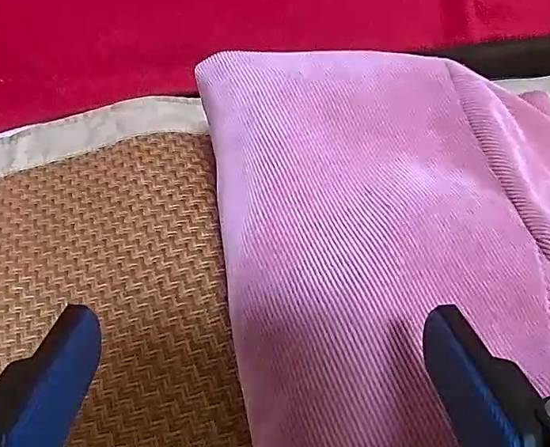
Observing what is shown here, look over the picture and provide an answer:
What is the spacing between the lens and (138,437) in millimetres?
185

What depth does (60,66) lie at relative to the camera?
332 millimetres

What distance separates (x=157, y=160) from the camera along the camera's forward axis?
29.1 cm

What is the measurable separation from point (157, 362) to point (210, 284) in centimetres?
4.7

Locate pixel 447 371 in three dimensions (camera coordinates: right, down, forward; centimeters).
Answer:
(4.2, 3.7, 11.0)

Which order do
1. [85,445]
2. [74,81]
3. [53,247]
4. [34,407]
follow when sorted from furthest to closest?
1. [74,81]
2. [53,247]
3. [85,445]
4. [34,407]

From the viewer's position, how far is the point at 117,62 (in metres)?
0.343

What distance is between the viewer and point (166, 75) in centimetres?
35.4

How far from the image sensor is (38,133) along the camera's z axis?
0.317 m

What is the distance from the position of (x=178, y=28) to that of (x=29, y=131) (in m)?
0.140

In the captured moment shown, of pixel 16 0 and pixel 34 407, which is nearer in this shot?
pixel 34 407

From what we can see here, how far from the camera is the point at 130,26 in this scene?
339mm

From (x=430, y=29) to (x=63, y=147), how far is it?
0.327 m

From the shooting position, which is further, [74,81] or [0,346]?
[74,81]

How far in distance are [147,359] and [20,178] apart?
0.163 meters

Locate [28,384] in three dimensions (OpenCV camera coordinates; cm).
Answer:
(-4.9, 3.3, 8.4)

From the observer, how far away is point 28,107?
1.093ft

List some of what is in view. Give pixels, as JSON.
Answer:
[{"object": "pink garment", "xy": [403, 237]}]
